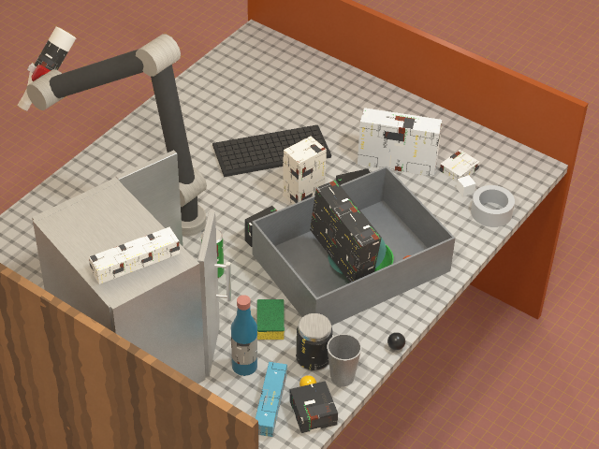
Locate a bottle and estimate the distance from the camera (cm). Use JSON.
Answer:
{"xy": [51, 57], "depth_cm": 347.8}

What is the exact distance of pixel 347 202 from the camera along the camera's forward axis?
10.445 ft

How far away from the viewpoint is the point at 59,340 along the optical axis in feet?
9.300

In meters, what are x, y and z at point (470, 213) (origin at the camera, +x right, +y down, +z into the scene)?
(0.447, -0.028, 3.488)

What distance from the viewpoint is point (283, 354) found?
3.142 meters

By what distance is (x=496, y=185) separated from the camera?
3.496 m

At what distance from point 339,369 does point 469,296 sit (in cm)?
119.9

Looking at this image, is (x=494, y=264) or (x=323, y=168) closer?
(x=323, y=168)

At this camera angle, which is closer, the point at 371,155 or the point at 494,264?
the point at 371,155

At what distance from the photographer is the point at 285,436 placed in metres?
2.977

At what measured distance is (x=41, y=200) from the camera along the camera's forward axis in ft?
11.464

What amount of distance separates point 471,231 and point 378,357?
495 millimetres

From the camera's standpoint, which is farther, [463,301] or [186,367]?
[463,301]

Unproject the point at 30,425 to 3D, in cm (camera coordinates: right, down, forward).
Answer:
(-64.6, 48.2, 320.2)

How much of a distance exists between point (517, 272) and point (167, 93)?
1372 mm

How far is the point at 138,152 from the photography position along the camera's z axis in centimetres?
363.2

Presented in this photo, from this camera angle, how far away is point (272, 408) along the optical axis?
2.984 meters

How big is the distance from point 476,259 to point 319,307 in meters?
0.479

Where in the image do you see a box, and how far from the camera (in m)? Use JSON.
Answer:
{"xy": [314, 407], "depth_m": 2.978}
